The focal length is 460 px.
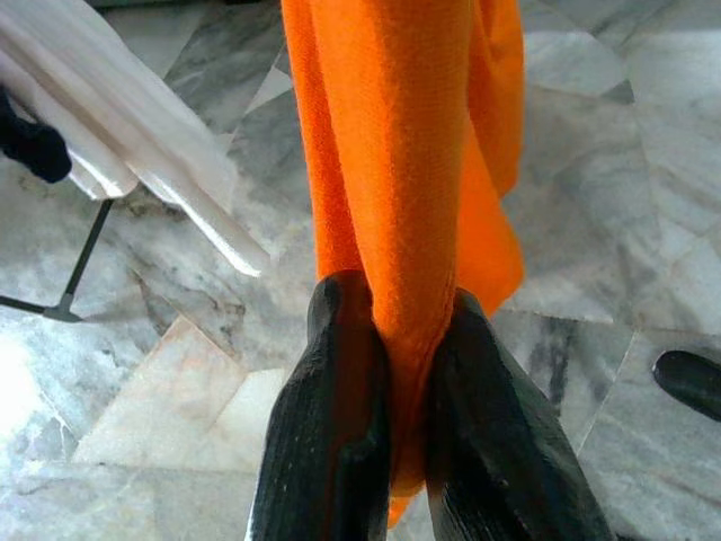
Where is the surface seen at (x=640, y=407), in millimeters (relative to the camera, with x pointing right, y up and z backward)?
(387, -193, -627)

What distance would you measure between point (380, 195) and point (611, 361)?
28.00 inches

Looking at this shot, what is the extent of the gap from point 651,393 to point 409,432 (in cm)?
70.3

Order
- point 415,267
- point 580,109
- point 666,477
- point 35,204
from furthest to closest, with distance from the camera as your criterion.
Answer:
point 35,204 > point 580,109 > point 666,477 > point 415,267

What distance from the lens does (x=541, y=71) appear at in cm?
88.9

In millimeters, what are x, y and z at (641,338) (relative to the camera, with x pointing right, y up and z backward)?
(407, -102, -657)

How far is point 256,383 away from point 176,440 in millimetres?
179

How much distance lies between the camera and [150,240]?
3.227 ft

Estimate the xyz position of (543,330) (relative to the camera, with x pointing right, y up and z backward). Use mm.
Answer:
(279, -95, -696)

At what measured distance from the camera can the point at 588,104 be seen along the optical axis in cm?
83.9

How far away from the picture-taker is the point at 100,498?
81.3 centimetres

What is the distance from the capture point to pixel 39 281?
3.419ft

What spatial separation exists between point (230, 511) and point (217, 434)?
0.12 m

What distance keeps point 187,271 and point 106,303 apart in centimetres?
20.0

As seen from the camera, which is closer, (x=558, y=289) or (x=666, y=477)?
(x=666, y=477)

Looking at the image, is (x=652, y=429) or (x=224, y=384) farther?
(x=224, y=384)

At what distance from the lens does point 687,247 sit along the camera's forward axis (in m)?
0.69

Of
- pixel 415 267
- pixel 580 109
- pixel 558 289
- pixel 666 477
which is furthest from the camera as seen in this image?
pixel 580 109

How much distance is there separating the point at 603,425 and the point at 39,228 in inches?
49.39

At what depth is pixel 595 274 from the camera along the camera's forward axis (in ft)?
2.33

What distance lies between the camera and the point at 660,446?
1.985 ft

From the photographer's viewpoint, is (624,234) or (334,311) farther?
(624,234)

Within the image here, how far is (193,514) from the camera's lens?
75.5cm
